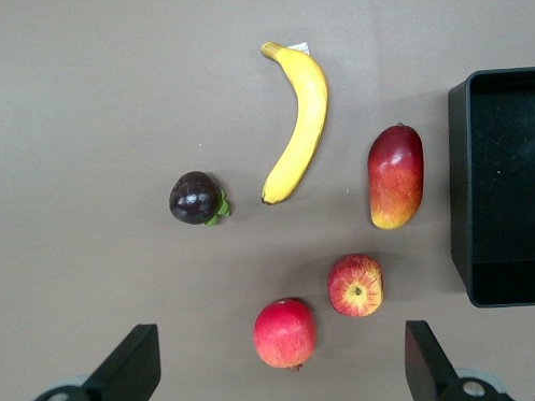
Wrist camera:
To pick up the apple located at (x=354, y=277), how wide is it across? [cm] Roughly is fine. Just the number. 6
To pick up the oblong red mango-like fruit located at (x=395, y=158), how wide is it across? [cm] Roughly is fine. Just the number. 6
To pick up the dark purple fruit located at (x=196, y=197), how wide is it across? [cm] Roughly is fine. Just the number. 6
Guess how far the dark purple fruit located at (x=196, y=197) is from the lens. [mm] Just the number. 470
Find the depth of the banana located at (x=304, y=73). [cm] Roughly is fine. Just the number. 47
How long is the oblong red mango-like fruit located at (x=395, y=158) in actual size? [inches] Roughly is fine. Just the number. 4
